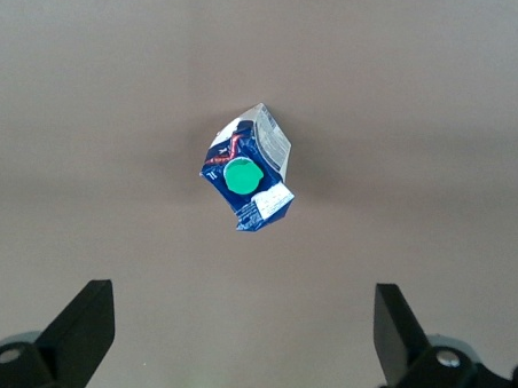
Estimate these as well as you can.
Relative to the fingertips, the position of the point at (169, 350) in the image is lower.
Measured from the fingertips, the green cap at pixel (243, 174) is 0.231 m away.
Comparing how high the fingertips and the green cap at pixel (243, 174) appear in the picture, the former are lower.
